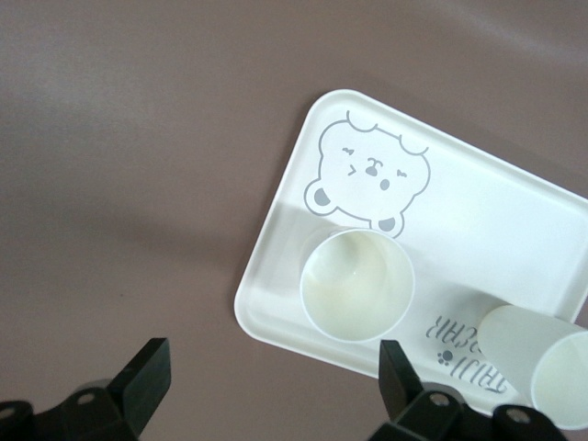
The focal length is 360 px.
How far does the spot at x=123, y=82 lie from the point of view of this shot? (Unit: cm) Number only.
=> 27.5
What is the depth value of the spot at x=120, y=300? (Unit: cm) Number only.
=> 29.7
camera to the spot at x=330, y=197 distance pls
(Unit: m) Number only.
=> 0.301
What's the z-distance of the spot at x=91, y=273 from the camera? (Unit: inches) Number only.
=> 11.5
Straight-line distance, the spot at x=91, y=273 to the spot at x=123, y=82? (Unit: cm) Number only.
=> 15.6
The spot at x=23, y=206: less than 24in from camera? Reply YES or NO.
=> YES
